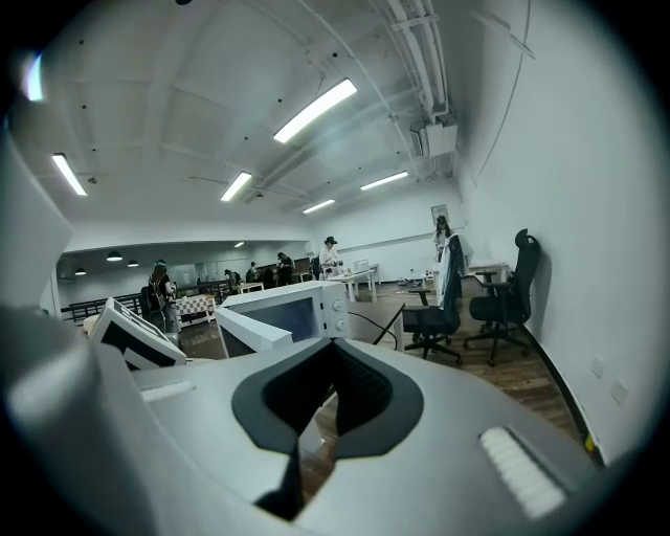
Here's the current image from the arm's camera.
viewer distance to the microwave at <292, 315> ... 56.1 cm
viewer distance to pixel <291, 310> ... 55.7 cm
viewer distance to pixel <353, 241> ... 586.9 cm
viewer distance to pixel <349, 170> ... 398.0 cm
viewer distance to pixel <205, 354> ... 59.1 cm
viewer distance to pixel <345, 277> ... 288.6 cm
